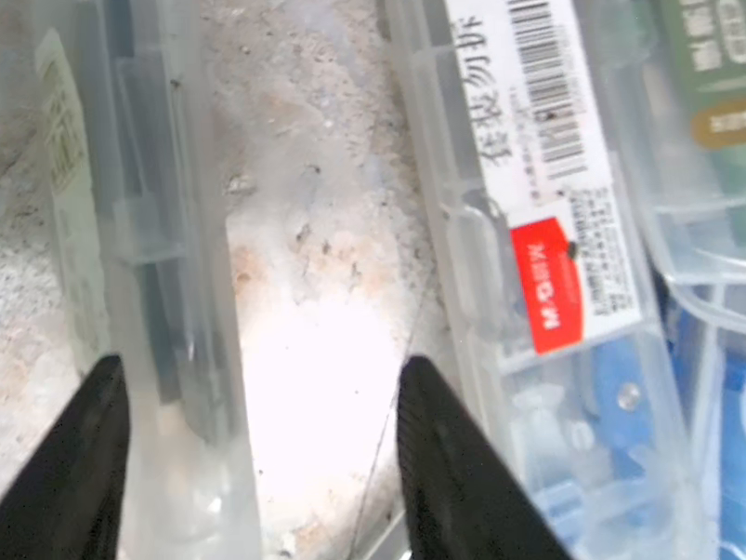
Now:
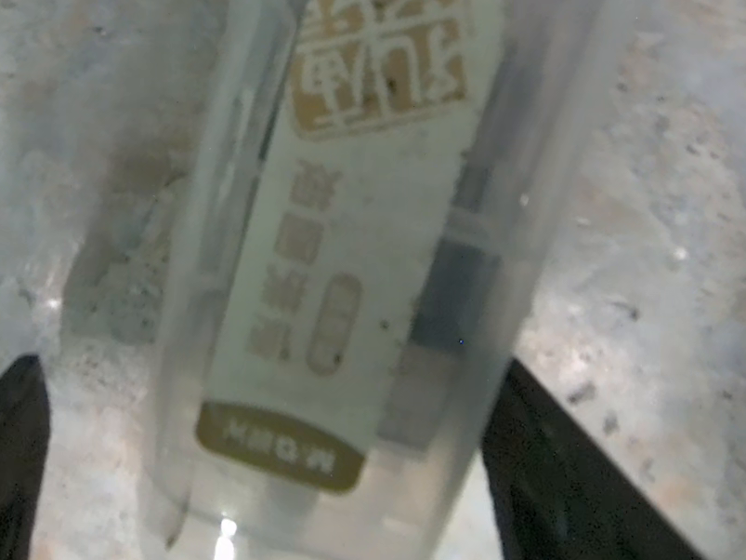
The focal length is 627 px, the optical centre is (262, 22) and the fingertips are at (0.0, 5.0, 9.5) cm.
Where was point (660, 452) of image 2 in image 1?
[360, 254]
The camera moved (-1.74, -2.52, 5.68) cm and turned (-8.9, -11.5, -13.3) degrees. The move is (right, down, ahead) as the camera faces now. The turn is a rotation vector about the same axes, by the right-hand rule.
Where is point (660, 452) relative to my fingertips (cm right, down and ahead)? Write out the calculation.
In image 1: (360, 254)
Lens distortion: small
With the camera's turn undone = (360, 254) rotated by (8.9, 11.5, 13.3) degrees = (440, 187)
Parallax in y = 187 - 452 = -265 px
Pixels from centre = 187 - 22 = 165 px
Depth = (focal length * move down - pixels from centre * move ahead) / parallax = (627 * (-2.52) - 165 * 5.68) / (-265) = (-1580.04 - 937.2) / (-265) = -2517.24 / (-265) = 9.5 cm
Right of the camera: about 6.1 cm
Down from the camera: about 6.1 cm
From the fingertips = (right, down, depth) - fingertips = (6.1, 6.1, 9.5) - (0.0, 5.0, 9.5) = (6.1, 1.1, 0.0) cm
Between the fingers? no
